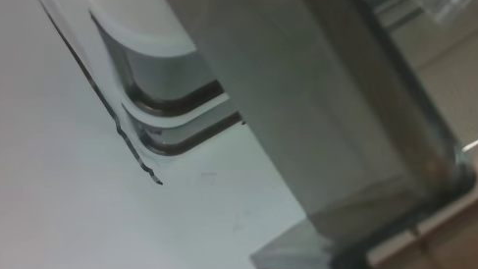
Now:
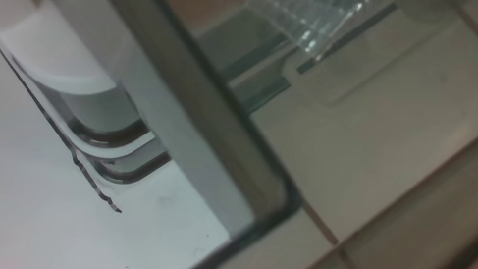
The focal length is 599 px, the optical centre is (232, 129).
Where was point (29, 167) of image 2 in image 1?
[74, 134]
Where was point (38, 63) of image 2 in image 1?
[121, 21]
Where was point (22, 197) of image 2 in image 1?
[65, 164]
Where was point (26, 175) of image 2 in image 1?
[69, 142]
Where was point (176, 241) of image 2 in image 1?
[216, 216]
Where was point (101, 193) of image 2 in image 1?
[143, 165]
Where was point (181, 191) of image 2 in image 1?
[223, 167]
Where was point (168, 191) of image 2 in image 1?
[210, 167]
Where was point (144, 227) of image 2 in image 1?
[185, 200]
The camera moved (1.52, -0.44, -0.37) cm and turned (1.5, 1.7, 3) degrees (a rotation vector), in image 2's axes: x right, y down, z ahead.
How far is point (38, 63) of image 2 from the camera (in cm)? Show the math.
Same point in image 1: (121, 21)
Lens distortion: small
Corrected for the turn = (121, 21) rotated by (-1.5, -1.7, -3) degrees = (98, 43)
Shift in x = 98 − 38 = 60 px
Pixels from centre = 98 − 232 = -134 px
Depth = (focal length × move right − pixels from centre × move ahead) / shift = (599 × 1.52 − (-134) × (-0.37)) / 60 = (910.48 − 49.58) / 60 = 860.9 / 60 = 14.3 cm
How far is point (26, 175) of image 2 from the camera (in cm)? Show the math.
Same point in image 1: (69, 142)
Lens distortion: small
Corrected for the turn = (69, 142) rotated by (-1.5, -1.7, -3) degrees = (51, 167)
Shift in x = 51 − 26 = 25 px
Pixels from centre = 51 − 232 = -181 px
Depth = (focal length × move right − pixels from centre × move ahead) / shift = (599 × 1.52 − (-181) × (-0.37)) / 25 = (910.48 − 66.97) / 25 = 843.51 / 25 = 33.7 cm
